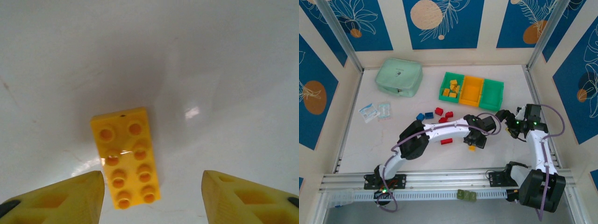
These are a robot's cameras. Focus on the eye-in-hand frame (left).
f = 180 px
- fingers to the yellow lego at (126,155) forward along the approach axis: 16mm
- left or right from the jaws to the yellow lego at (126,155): Left
